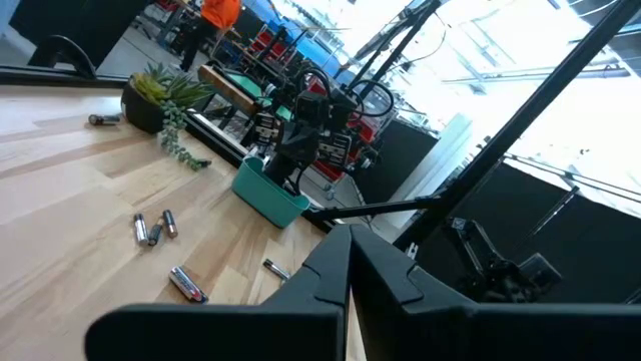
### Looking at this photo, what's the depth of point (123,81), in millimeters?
651 millimeters

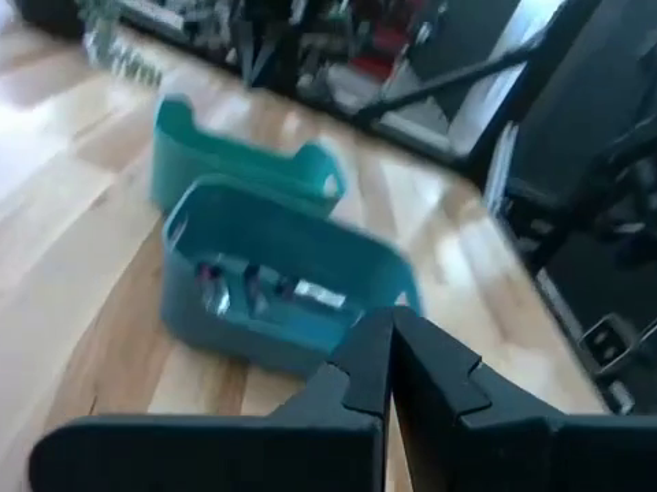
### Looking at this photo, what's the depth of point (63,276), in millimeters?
262 millimeters

